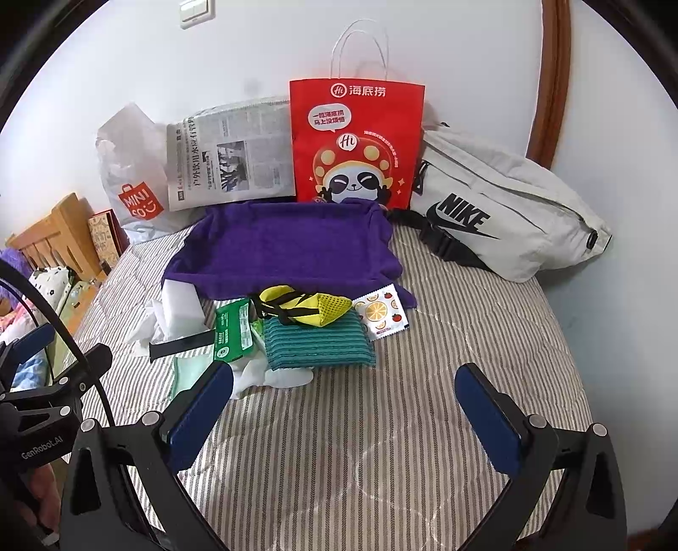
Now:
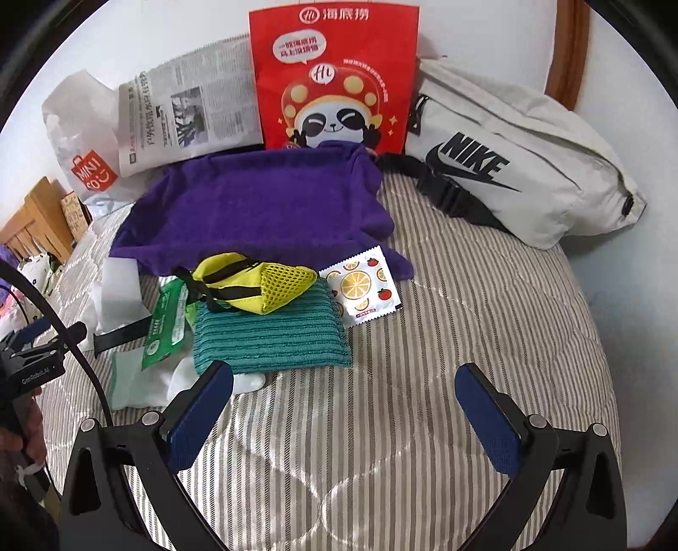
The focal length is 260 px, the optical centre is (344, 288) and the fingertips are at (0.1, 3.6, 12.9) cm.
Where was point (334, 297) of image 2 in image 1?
[361, 320]
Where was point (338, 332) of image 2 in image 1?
[367, 342]
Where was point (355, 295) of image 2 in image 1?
[376, 318]
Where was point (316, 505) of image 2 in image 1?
[351, 467]
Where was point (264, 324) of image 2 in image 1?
[318, 334]
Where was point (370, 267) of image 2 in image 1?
[386, 299]
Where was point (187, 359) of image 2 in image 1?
[254, 361]
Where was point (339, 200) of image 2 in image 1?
[359, 247]
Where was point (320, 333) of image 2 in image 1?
[356, 341]
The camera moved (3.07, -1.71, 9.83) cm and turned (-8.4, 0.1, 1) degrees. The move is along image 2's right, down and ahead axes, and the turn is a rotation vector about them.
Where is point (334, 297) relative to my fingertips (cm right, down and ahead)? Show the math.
Same point in image 1: (361, 320)
Lens distortion: small
Without the rotation = (361, 320) rotated by (8.4, -0.1, -1) degrees = (361, 281)
Shift in x = 361 − 334 = 27 px
Pixels from centre = 361 − 344 = 17 px
Depth = (focal length × move right − pixels from centre × move ahead) ÷ shift = (260 × 3.07 − 17 × 9.83) ÷ 27 = (798.2 − 167.11) ÷ 27 = 631.09 ÷ 27 = 23.4 cm
Right of the camera = (x − centre x) × depth ÷ focal length = (334 − 344) × 23.4 ÷ 260 = -0.9 cm
Down from the camera = (y − centre y) × depth ÷ focal length = (297 − 288) × 23.4 ÷ 260 = 0.8 cm
From the fingertips = (right, down, depth) − fingertips = (-0.9, 0.8, 23.4) − (0.1, 3.6, 12.9) = (-1.0, -2.8, 10.5) cm
Between the fingers? no
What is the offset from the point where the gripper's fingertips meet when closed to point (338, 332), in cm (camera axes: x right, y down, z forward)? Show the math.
Same point in image 1: (367, 342)
Lens distortion: small
Without the rotation = (367, 342) rotated by (8.4, -0.1, -1) degrees = (367, 303)
Shift in x = 367 − 338 = 29 px
Pixels from centre = 367 − 344 = 23 px
Depth = (focal length × move right − pixels from centre × move ahead) ÷ shift = (260 × 3.07 − 23 × 9.83) ÷ 29 = (798.2 − 226.09) ÷ 29 = 572.11 ÷ 29 = 19.7 cm
Right of the camera = (x − centre x) × depth ÷ focal length = (338 − 344) × 19.7 ÷ 260 = -0.5 cm
Down from the camera = (y − centre y) × depth ÷ focal length = (332 − 288) × 19.7 ÷ 260 = 3.3 cm
From the fingertips = (right, down, depth) − fingertips = (-0.5, 3.3, 19.7) − (0.1, 3.6, 12.9) = (-0.6, -0.3, 6.8) cm
Between the fingers? no
